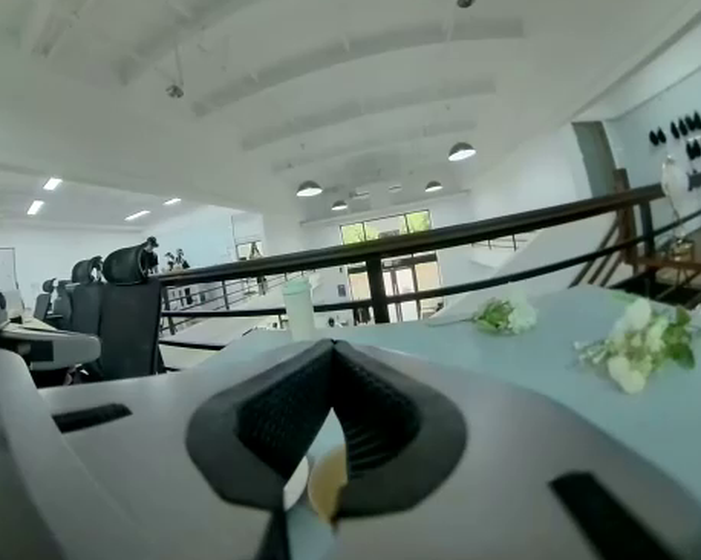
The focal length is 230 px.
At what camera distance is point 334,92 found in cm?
309.4

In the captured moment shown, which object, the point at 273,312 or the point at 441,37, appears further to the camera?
the point at 441,37

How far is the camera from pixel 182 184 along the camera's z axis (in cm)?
303.2

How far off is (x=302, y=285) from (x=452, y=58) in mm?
4268

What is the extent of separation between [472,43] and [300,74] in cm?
268.6

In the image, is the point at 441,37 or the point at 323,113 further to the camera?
the point at 323,113

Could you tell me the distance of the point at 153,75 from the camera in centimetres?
159.1

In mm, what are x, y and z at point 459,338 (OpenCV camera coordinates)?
(260, 147, 540)

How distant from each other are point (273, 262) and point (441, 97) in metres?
4.58

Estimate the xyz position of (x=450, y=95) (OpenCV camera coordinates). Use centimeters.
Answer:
(198.4, -334.2, 331.0)

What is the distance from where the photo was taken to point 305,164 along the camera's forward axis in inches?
194.13

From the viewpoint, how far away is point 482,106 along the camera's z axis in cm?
356.7

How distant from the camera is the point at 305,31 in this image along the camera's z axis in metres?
1.81

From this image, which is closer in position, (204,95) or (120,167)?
(120,167)

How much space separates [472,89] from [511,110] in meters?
0.85

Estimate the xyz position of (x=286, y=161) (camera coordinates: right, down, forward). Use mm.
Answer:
(-1529, -2827, 4934)

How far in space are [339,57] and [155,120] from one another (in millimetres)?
2899

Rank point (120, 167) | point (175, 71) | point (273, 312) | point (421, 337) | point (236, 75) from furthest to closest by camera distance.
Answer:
point (236, 75) → point (120, 167) → point (175, 71) → point (273, 312) → point (421, 337)

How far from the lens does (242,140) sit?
395.1cm

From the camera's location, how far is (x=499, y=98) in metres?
3.14

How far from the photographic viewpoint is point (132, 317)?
70.4cm

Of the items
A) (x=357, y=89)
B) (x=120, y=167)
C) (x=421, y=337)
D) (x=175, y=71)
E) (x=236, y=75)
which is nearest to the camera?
(x=421, y=337)

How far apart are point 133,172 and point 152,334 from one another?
3120 millimetres
